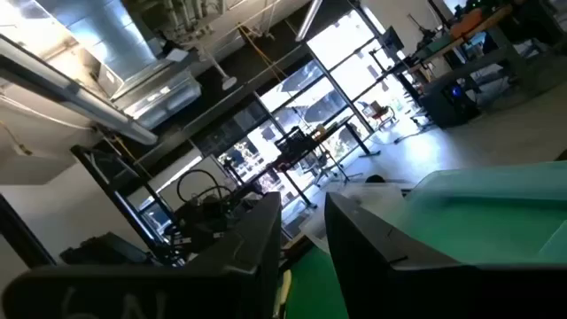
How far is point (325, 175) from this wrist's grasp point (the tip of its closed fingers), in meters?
4.575

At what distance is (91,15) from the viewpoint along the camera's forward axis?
2.352 meters

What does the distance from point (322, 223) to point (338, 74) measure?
4.444 meters

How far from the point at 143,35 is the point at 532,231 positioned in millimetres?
3439

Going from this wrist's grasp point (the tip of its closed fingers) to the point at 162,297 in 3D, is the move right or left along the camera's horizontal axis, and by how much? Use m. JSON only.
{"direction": "left", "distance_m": 0.025}

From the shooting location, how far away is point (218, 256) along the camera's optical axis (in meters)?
0.061

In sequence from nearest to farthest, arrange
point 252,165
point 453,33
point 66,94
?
1. point 66,94
2. point 453,33
3. point 252,165

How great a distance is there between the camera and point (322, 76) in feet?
16.084

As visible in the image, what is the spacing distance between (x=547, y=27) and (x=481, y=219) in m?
4.098

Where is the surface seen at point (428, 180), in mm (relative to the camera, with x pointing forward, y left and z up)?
(497, -251, -36)

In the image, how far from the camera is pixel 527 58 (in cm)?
331.3

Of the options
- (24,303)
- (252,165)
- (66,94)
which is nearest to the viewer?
(24,303)

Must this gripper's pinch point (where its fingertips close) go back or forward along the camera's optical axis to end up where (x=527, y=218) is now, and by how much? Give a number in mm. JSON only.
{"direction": "forward", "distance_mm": 239}

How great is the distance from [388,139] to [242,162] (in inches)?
95.85

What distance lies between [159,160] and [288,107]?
228.2cm

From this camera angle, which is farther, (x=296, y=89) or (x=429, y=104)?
(x=296, y=89)

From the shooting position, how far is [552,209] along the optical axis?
1.100ft

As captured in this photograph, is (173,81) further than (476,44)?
Yes

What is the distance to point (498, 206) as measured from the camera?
15.85 inches

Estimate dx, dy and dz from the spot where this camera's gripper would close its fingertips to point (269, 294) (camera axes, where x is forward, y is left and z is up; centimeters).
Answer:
(-3.4, 1.4, -1.7)

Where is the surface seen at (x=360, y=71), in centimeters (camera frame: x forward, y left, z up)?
(488.0, -130.1, 149.3)

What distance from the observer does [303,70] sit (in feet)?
16.088

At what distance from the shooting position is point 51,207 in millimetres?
3713

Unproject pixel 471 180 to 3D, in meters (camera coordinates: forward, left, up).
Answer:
(0.432, -0.285, -0.031)

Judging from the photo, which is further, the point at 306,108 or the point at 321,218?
the point at 306,108

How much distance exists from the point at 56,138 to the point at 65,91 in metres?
1.574

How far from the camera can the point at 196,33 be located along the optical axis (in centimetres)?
369.0
